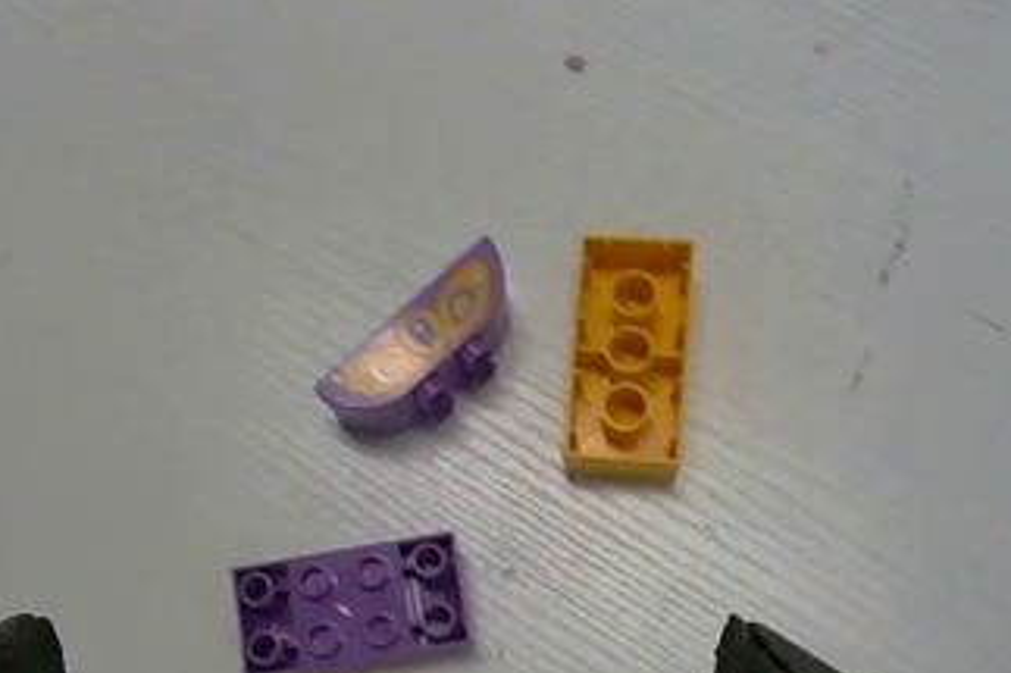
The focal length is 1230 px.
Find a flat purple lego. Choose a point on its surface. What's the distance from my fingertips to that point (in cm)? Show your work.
Where the fingertips would meet: pixel (386, 650), depth ≈ 14.9 cm
Flat purple lego: pixel (352, 602), depth ≈ 33.6 cm
Ahead = object depth − fingertip depth = 33.6 − 14.9 = 18.7 cm
Right of the fingertips ≈ -1.7 cm
Down from the fingertips ≈ 0.8 cm
Distance = √(ahead² + right² + down²) = √(18.7² + (-1.7)² + 0.8²) = 18.8 cm
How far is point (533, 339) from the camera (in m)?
0.360
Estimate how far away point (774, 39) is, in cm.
36.7
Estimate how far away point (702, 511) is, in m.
0.345
